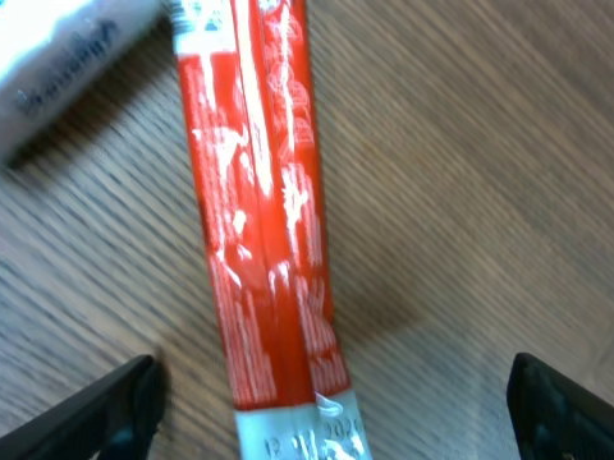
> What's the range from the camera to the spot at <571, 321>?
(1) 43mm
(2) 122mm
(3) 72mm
2
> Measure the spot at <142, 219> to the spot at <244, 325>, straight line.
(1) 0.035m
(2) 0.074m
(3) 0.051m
1
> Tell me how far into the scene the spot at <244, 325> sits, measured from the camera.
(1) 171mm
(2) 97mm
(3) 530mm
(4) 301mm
2
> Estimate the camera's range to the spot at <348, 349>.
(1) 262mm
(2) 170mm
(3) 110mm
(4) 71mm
3
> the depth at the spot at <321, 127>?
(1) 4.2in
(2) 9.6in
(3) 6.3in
1
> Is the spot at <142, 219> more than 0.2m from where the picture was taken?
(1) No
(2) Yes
1
